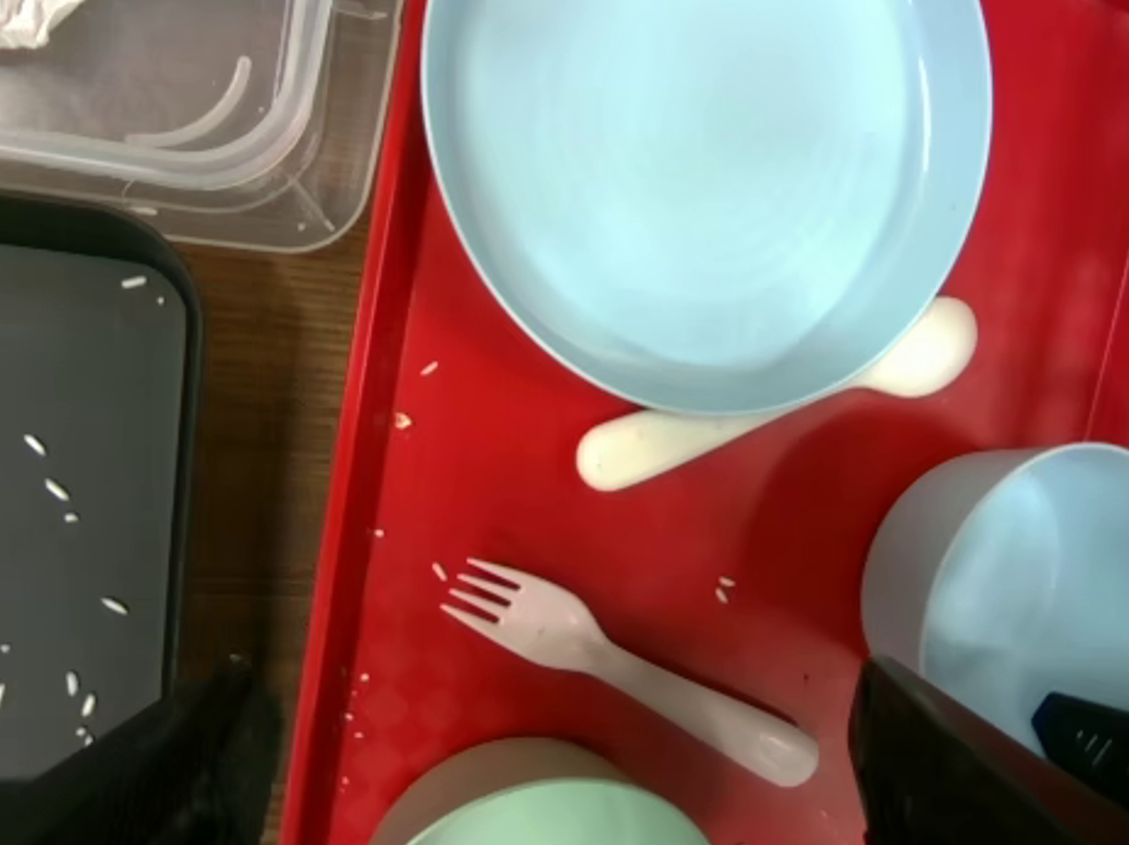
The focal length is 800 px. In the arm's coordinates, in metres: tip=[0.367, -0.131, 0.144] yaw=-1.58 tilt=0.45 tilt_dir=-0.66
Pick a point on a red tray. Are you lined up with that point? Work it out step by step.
Red tray: pixel (458, 487)
Going straight down, the gripper lands at: (421, 479)
Error right in the image ≈ 0.011 m
Error up in the image ≈ -0.003 m
Image right, in the arm's axes = (cos(yaw), sin(yaw)) = (cos(-1.58), sin(-1.58)) = (-0.009, -1.000)
Image up, in the arm's axes = (-sin(yaw), cos(yaw)) = (1.000, -0.009)
Move = error right × image right + error up × image up = 0.011 × (-0.009, -1.000) + (-0.003) × (1.000, -0.009) = (-0.003, -0.011) m
Goal = tip + move = (0.367, -0.131) + (-0.003, -0.011) = (0.364, -0.142) m
Distance to move = √((-0.003)² + (-0.011)²) = 0.011 m
Lined up (within 0.02 m)? 0.011 < 0.02, so yes
